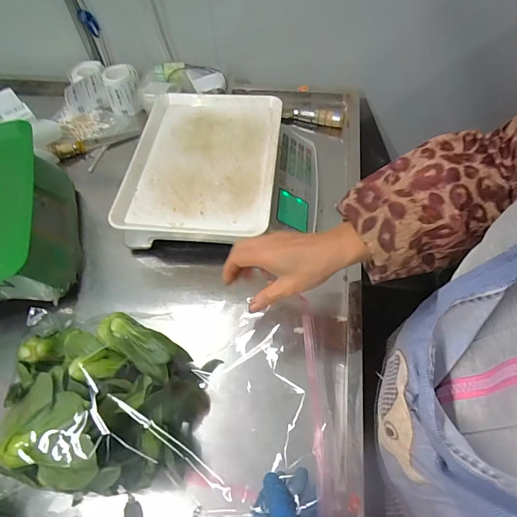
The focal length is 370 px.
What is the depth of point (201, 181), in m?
0.532
